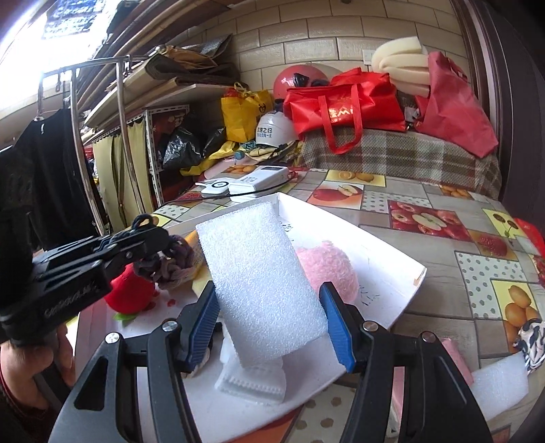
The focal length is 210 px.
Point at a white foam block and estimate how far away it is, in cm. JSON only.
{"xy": [271, 308], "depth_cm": 9.9}
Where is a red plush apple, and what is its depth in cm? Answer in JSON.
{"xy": [131, 294], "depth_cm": 16.2}
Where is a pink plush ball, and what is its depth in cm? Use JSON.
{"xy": [324, 263], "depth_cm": 17.3}
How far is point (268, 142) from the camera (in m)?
0.817
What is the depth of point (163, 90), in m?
0.619
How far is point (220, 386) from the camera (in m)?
0.100
